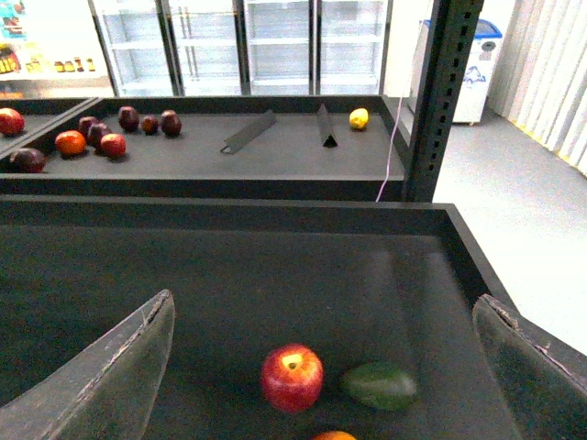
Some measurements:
How much left-right adjustment before the fingers are lined up with the apple at (292, 371)? I need it in centimetres.

Close to 1.1 centimeters left.

Tell me how much farther the gripper must advance to line up with the apple at (292, 371). I need it in centimetres.

I'd say 22.5 centimeters.

vertical distance from gripper axis to the apple at (292, 371) (gripper frame)? I need it in centimetres.

Target offset 31.7 centimeters down.

